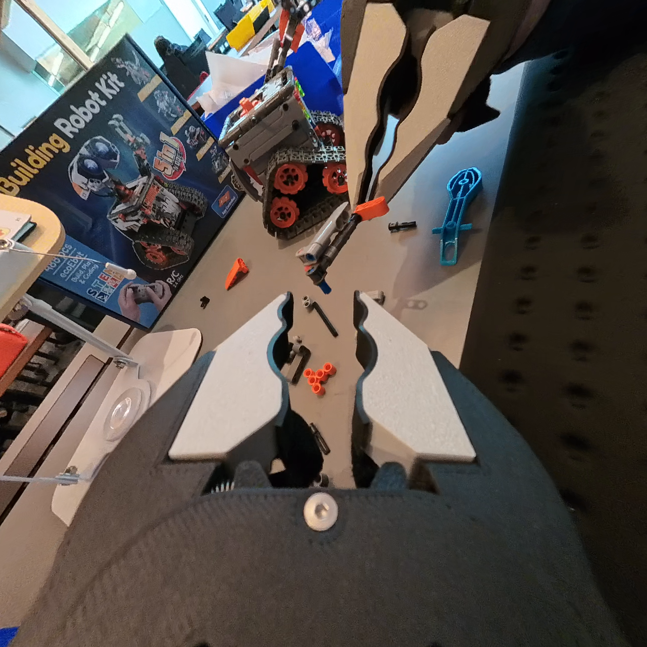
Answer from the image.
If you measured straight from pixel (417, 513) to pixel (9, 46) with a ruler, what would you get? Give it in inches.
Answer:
Roughly 338.9 inches.
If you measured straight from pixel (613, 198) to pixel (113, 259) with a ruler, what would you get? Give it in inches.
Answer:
Roughly 19.7 inches.
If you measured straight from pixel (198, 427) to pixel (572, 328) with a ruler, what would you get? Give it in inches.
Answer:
Roughly 6.5 inches.
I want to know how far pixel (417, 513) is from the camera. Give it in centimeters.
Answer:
I'd estimate 4.9 centimeters.
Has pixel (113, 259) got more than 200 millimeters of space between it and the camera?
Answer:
yes
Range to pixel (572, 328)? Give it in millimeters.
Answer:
I'd estimate 131 millimeters.
